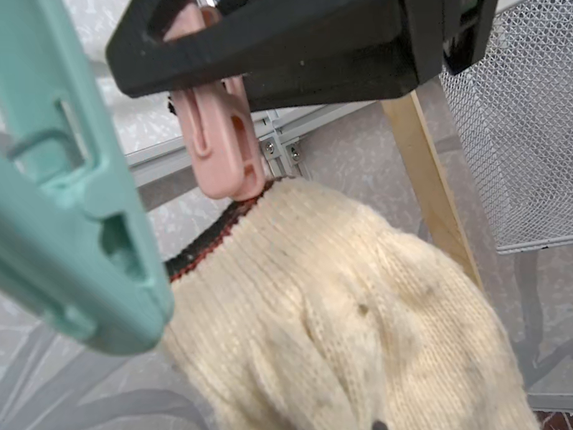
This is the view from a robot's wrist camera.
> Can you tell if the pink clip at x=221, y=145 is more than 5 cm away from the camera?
Yes.
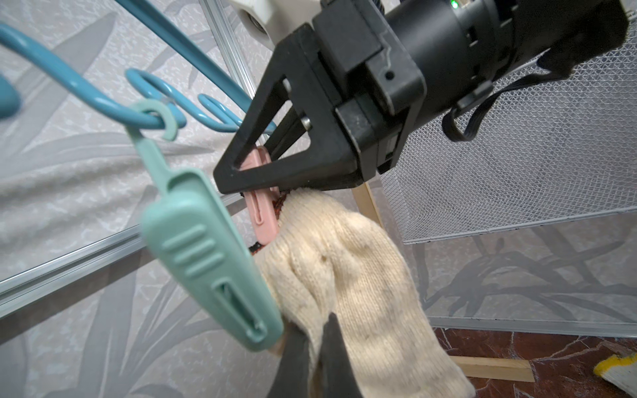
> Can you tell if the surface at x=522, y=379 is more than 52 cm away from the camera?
No.
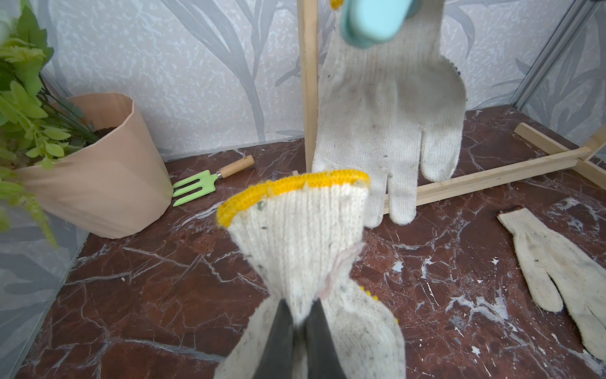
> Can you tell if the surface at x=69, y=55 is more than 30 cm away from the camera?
Yes.
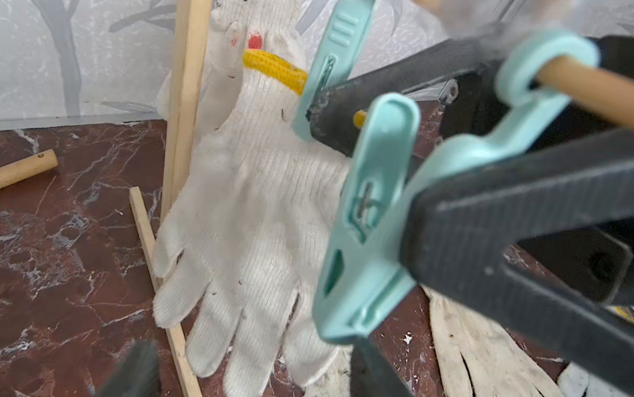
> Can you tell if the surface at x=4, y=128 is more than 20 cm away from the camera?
Yes.
